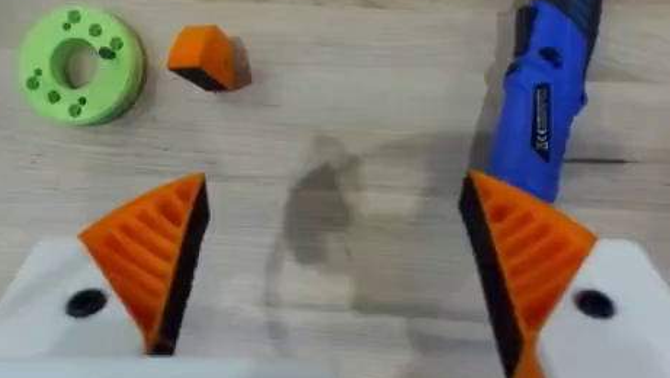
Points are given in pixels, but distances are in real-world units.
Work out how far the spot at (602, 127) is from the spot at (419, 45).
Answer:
145 mm
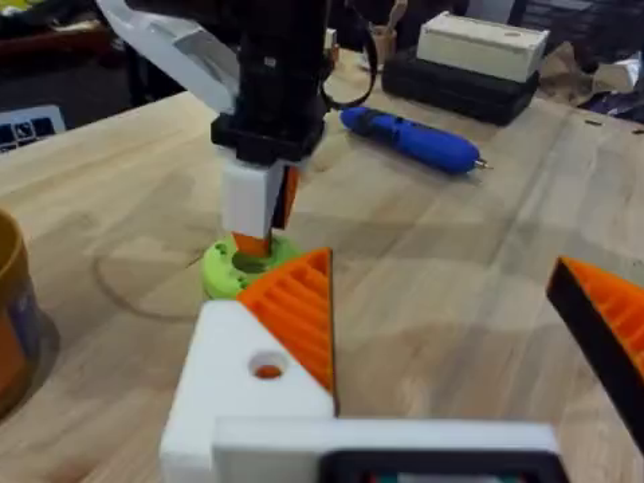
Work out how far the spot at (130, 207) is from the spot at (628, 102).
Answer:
1329 mm
